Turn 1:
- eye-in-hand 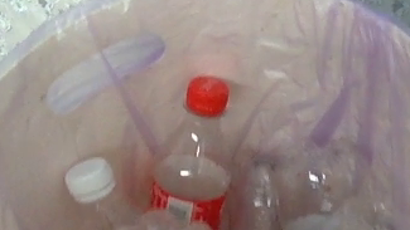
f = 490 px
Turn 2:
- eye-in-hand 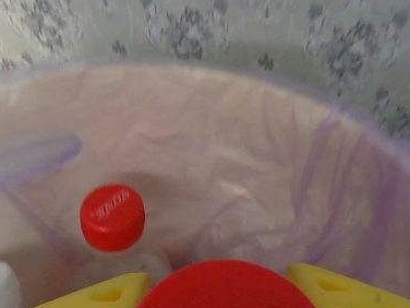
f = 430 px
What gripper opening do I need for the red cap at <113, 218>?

Around 29 mm.

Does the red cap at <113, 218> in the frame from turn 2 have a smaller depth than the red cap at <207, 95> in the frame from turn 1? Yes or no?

Yes.

